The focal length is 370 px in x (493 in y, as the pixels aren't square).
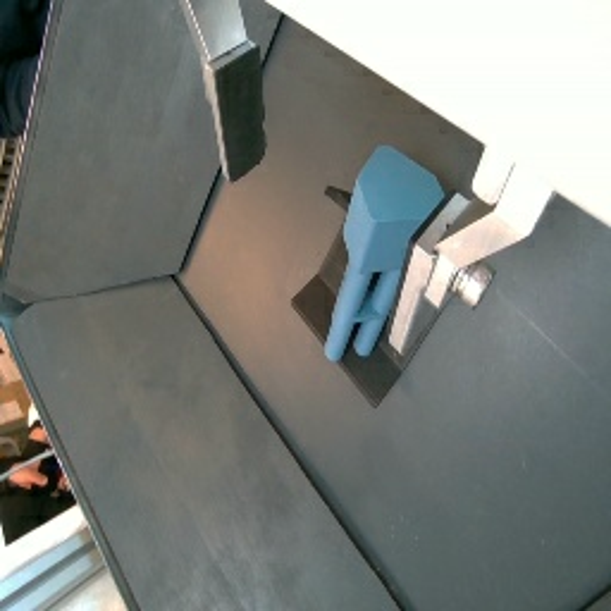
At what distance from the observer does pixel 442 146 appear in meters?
0.34

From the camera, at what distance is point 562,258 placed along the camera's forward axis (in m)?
0.30

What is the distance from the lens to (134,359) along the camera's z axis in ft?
1.59

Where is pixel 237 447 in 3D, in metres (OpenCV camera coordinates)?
(-0.073, 0.127, 0.442)

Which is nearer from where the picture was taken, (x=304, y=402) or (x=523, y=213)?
(x=523, y=213)

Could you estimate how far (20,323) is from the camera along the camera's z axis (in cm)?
50.3

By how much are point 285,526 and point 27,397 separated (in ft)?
6.97

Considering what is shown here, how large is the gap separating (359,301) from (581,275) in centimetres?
17.9

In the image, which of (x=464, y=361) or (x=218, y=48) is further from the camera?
(x=464, y=361)

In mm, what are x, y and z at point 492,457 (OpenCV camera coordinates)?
(178, 104, 339)

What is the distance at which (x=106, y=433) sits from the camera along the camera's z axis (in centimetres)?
44.8

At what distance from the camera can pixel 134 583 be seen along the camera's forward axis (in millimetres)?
391

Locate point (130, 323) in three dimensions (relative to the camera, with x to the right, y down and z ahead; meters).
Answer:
(-0.229, 0.018, 0.503)

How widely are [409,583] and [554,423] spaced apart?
191mm

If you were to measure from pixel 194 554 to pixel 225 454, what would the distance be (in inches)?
3.33

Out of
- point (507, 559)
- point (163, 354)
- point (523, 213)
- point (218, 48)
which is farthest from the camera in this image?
point (163, 354)

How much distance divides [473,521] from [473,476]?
0.03 m

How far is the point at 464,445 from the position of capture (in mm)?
351

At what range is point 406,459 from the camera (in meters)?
0.38

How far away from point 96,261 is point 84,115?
14.3 centimetres

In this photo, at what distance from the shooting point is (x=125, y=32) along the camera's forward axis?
1.322 ft

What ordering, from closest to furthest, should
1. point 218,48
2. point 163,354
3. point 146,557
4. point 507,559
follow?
point 218,48, point 507,559, point 146,557, point 163,354

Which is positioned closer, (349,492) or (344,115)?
(344,115)
